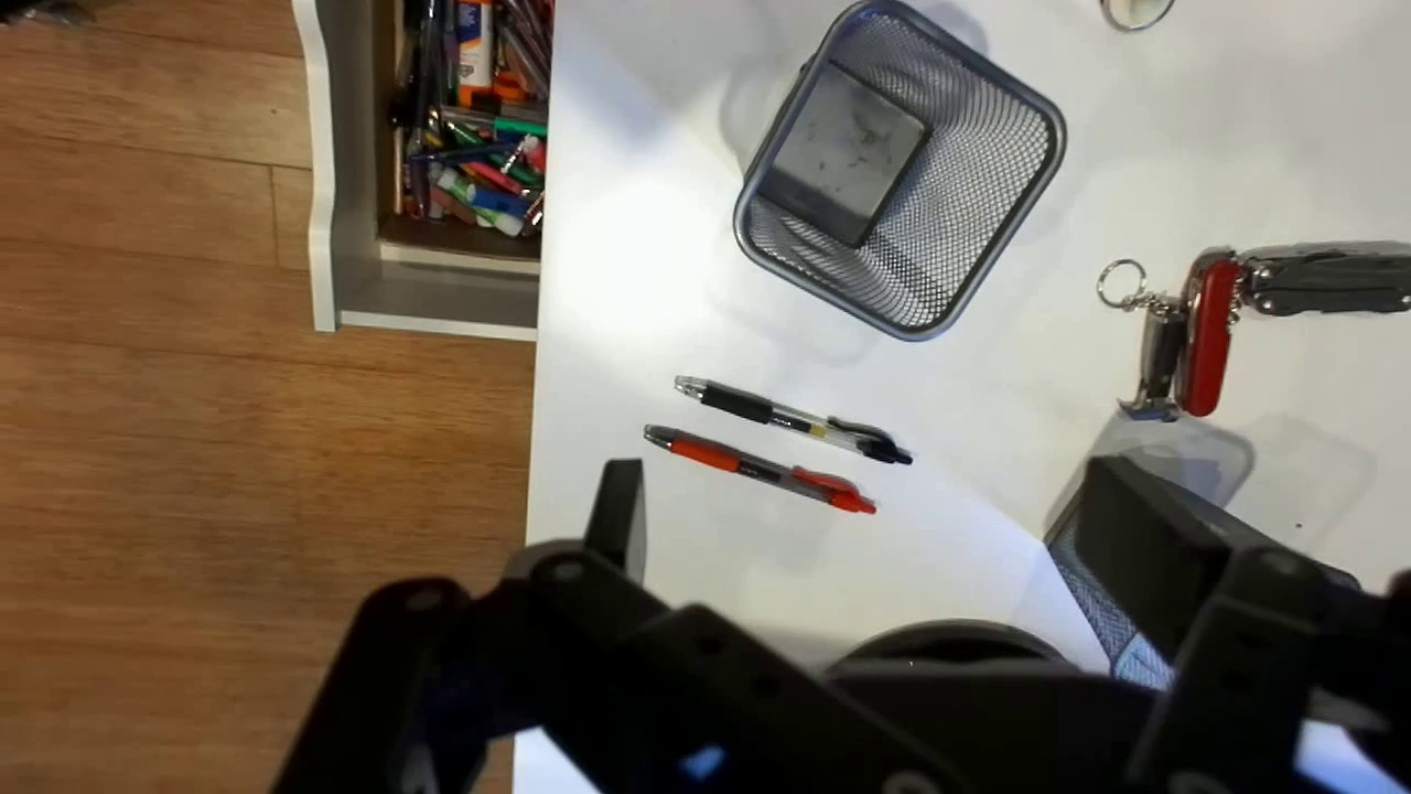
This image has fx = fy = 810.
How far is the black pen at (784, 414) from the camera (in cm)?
47.0
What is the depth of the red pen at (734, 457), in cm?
47.4
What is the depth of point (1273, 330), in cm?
45.6
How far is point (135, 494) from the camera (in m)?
1.273
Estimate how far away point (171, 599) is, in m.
1.355
